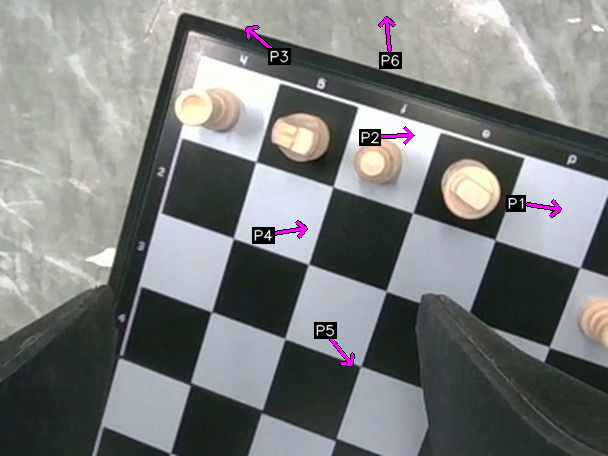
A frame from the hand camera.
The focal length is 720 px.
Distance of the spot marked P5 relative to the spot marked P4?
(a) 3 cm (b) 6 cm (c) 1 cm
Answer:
(b)
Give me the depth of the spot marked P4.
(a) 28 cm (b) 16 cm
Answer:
(a)
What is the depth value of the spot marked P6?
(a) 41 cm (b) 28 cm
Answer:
(b)
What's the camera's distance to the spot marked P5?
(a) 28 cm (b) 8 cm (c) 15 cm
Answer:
(a)
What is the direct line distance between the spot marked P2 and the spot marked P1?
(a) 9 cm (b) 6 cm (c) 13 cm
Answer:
(b)
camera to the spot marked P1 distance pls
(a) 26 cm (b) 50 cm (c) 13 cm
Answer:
(a)
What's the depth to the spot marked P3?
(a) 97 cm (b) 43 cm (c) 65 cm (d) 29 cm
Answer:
(d)
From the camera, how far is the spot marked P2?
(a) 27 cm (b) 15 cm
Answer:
(a)
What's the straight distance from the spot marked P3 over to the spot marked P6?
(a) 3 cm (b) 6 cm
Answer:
(b)
